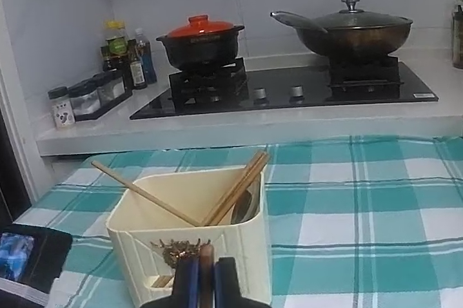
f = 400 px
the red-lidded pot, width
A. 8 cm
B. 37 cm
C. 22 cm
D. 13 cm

C.

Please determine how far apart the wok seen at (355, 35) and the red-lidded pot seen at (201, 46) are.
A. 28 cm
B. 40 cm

B.

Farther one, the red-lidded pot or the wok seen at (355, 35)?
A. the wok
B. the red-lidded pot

B.

